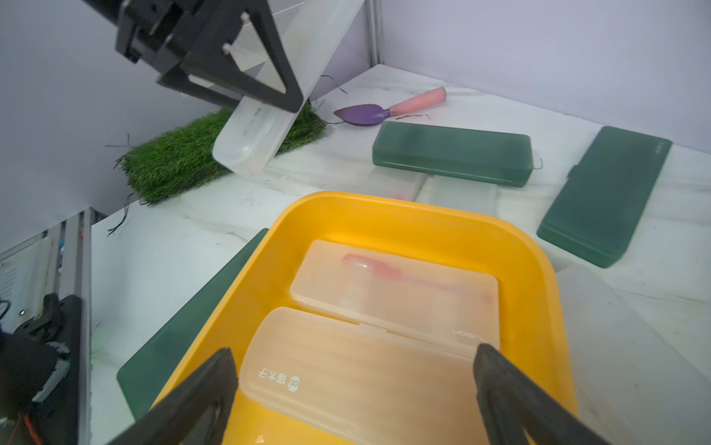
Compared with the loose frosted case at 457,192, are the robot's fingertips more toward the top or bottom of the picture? bottom
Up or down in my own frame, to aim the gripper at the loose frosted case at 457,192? down
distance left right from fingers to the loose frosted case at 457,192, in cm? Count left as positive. -13.7
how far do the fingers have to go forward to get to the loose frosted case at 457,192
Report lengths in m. 0.244
